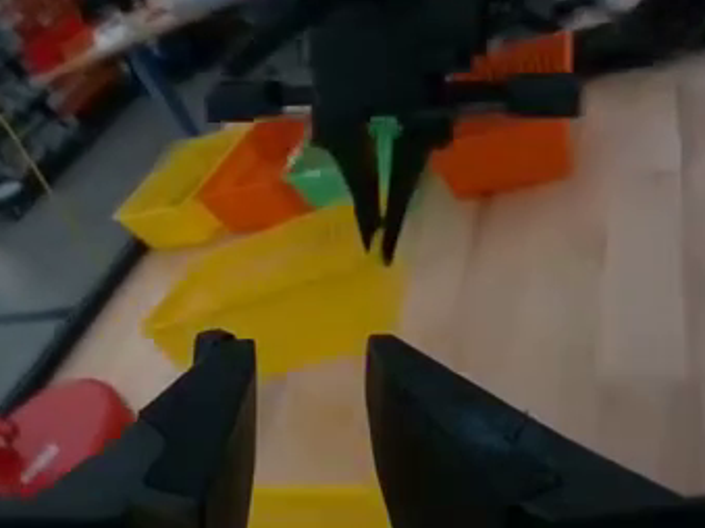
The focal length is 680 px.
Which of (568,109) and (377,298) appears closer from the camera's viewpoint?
(568,109)

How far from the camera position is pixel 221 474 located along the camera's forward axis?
0.066 meters

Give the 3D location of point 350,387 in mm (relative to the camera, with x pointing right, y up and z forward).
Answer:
(-3, -86, 472)

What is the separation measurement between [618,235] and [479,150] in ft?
0.424

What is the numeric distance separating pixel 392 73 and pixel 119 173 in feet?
12.643

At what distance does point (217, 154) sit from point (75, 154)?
13.205 ft

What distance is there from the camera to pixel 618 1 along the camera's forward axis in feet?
2.520

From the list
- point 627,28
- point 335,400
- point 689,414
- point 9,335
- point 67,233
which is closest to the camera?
point 689,414

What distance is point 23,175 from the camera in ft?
13.462

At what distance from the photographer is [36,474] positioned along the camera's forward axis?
47.6 centimetres

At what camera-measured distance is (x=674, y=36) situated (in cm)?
64.6

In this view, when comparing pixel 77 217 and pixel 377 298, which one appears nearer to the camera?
pixel 377 298

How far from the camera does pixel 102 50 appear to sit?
8.938ft

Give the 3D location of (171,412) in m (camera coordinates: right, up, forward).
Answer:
(-0.020, -0.017, 0.074)

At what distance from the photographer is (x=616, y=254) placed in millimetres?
479

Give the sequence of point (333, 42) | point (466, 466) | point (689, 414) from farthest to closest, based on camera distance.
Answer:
point (689, 414)
point (333, 42)
point (466, 466)

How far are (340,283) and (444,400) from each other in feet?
1.048

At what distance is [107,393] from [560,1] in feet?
2.087

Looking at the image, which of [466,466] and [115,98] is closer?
[466,466]

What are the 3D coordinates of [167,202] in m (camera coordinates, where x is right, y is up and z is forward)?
(-0.224, 0.074, 0.788)

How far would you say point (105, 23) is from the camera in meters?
3.013

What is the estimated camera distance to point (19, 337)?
2.763 meters

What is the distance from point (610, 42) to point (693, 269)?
1.011 ft
